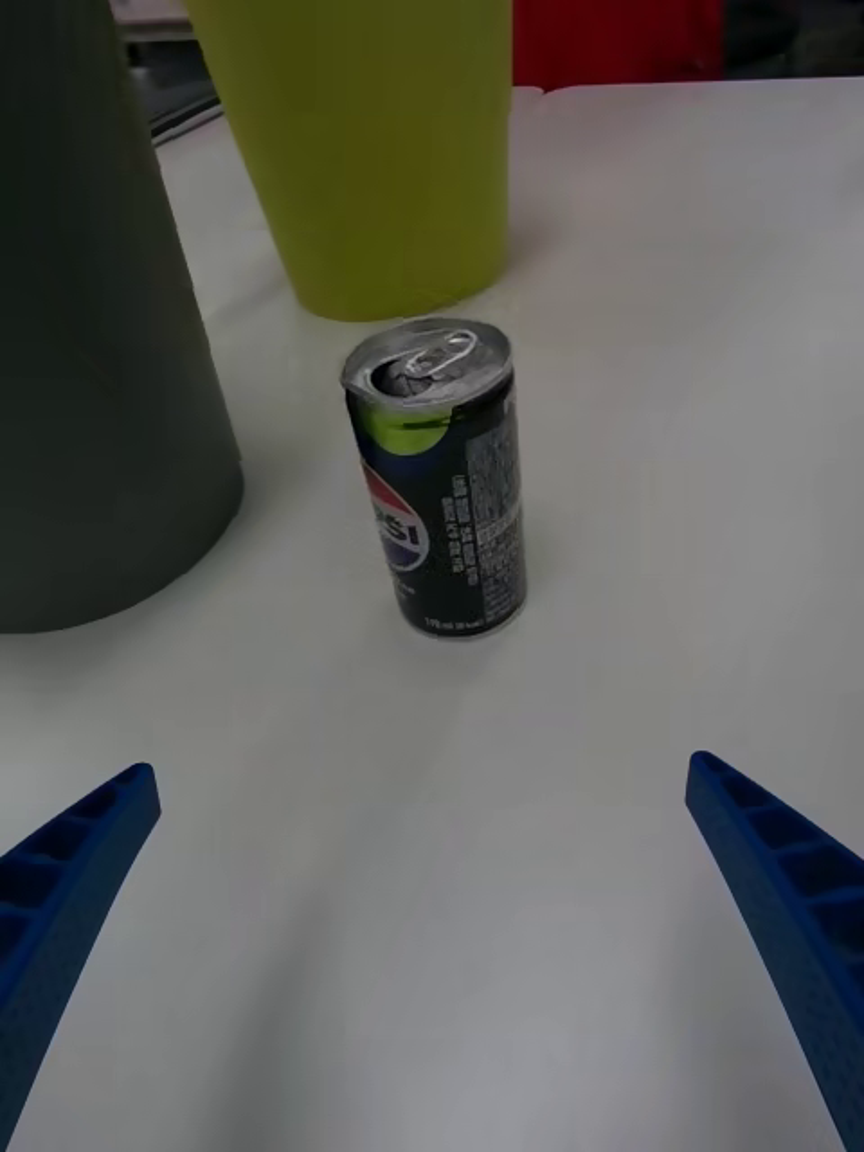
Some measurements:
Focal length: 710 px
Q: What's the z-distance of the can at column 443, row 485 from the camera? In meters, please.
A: 0.211 m
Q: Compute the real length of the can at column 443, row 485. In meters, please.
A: 0.111 m
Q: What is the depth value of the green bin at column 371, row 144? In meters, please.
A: 0.384 m
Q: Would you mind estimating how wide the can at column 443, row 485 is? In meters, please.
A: 0.049 m
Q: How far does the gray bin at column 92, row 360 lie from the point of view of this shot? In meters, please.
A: 0.243 m
